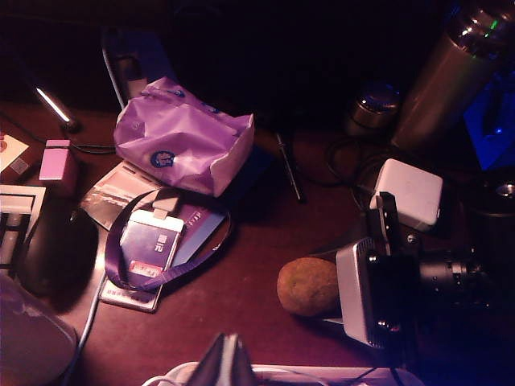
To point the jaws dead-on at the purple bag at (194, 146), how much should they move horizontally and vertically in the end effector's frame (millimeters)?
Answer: The alignment correction needed for the purple bag at (194, 146) in the gripper frame is 70mm to the left and 68mm down.
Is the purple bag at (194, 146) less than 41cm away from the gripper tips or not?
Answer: Yes.
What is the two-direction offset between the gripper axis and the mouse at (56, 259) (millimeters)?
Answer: The sideways and vertical offset from the gripper's axis to the mouse at (56, 259) is 198mm to the left and 153mm down.
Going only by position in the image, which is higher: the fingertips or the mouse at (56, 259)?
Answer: In the image, the mouse at (56, 259) appears higher than the fingertips.
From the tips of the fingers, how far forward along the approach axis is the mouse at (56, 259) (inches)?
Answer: I'd say 8.6in.
